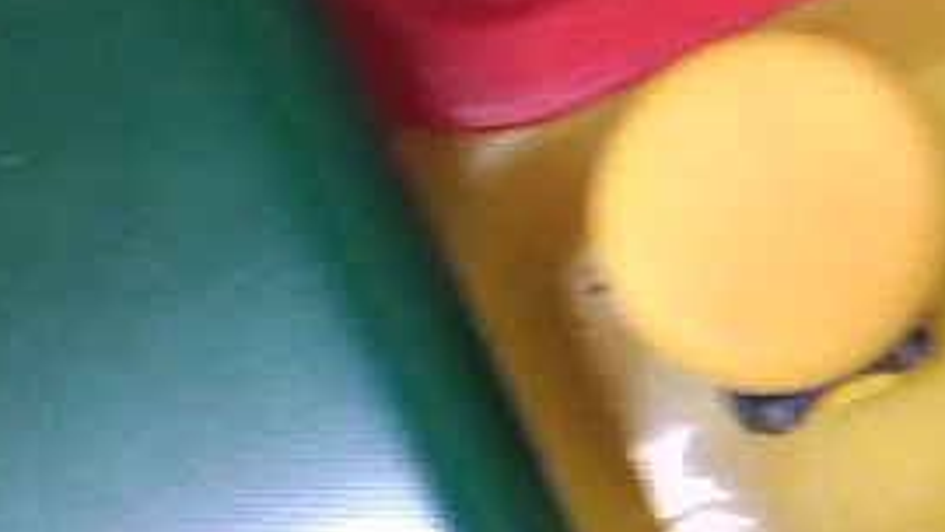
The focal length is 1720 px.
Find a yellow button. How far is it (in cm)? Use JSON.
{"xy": [771, 201], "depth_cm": 18.3}
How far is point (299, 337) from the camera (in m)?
0.197
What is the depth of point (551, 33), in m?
0.232
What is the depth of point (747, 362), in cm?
18.5
